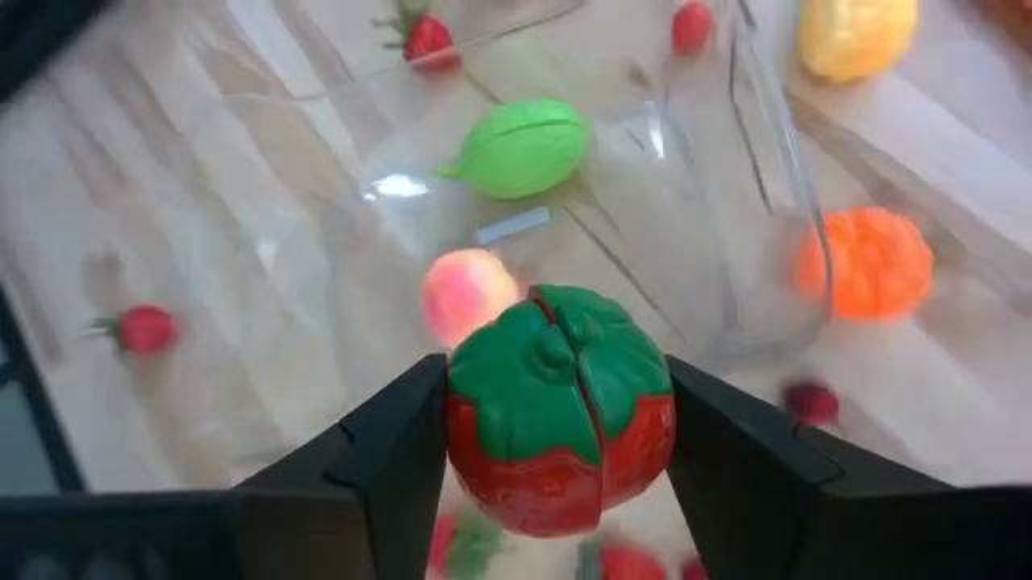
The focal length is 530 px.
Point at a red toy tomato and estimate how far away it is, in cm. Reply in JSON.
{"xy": [560, 408], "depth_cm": 8.4}
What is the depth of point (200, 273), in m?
0.356
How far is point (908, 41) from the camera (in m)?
0.245
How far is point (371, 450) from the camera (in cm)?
6.6
